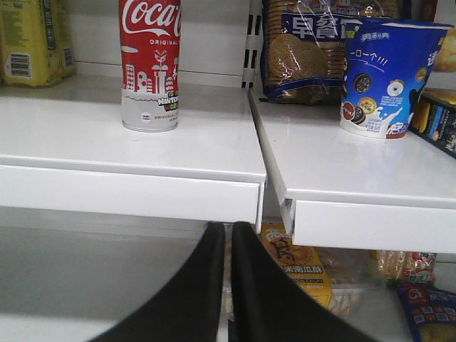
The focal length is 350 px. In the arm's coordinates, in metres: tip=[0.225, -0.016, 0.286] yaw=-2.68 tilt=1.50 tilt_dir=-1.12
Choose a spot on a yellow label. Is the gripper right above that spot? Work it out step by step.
Yellow label: pixel (300, 261)
Where the gripper would land: (221, 311)
Error right in the picture: about 0.123 m
Error up in the picture: about 0.283 m
Picture right, in the arm's axes = (cos(yaw), sin(yaw)) = (cos(-2.68), sin(-2.68)) = (-0.895, -0.445)
Picture up, in the arm's axes = (-sin(yaw), cos(yaw)) = (0.445, -0.895)
Move = error right * picture right + error up * picture up = 0.123 * (-0.895, -0.445) + 0.283 * (0.445, -0.895) = (0.016, -0.308) m
Goal = tip + move = (0.225, -0.016) + (0.016, -0.308) = (0.241, -0.324) m
Distance to move = sqrt(0.016^2 + (-0.308)^2) = 0.308 m
Lined up (within 0.02 m)? 0.308 >= 0.02, so no
